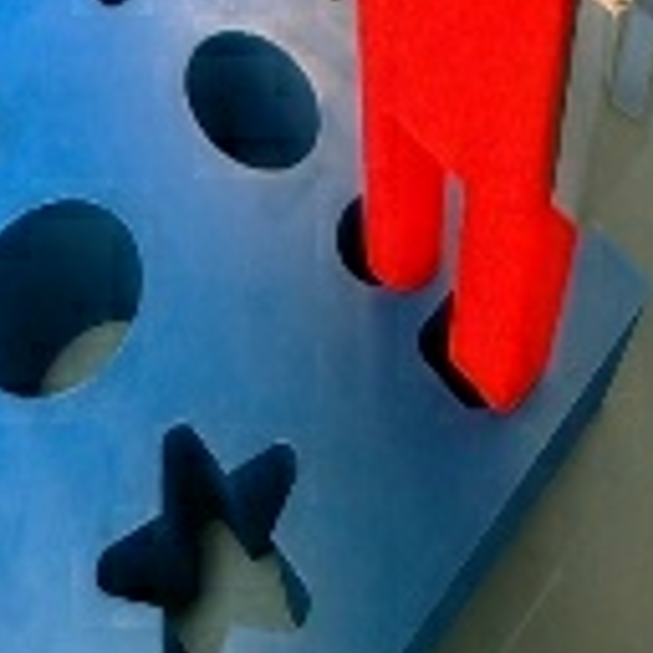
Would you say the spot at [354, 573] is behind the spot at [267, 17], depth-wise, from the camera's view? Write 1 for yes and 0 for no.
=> 0
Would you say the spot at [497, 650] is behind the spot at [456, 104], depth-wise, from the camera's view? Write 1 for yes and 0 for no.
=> 1
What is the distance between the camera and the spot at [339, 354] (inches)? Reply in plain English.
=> The spot at [339, 354] sits about 8 in away.
